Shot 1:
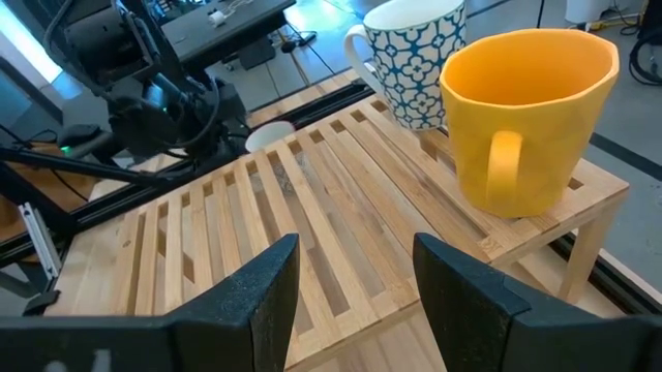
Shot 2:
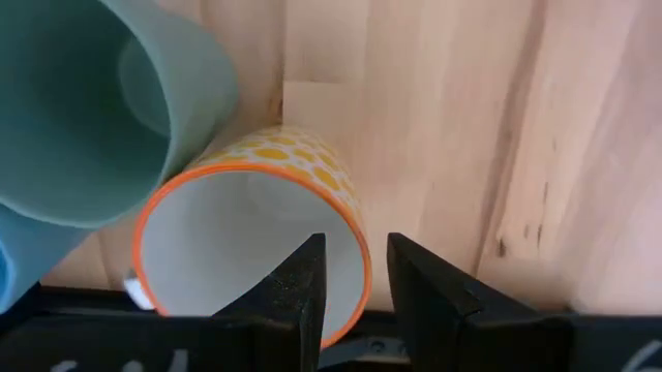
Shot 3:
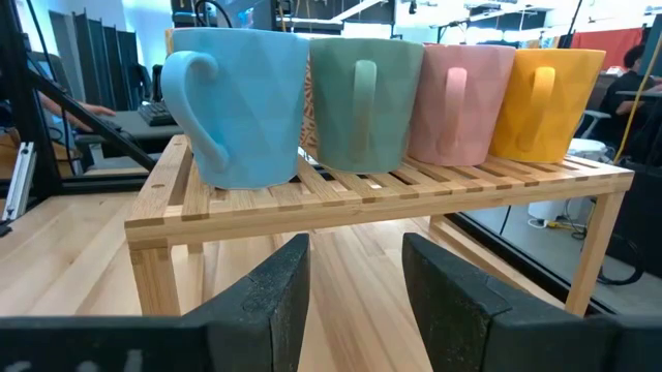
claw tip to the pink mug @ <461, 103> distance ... 0.195 metres.
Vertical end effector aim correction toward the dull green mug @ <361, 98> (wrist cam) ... Up.
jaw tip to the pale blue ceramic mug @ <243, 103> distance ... 0.133 metres.
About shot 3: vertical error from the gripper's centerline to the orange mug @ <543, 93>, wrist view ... Up 0.032 metres.
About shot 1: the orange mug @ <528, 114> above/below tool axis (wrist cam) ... Up 0.032 metres.
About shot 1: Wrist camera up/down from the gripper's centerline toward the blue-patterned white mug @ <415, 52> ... Up.
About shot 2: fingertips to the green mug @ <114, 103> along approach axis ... 0.093 metres.
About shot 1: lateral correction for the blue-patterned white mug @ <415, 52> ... Right 0.058 metres.
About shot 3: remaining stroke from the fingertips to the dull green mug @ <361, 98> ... 0.140 metres.
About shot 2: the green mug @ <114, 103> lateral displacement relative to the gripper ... Left 0.129 metres.
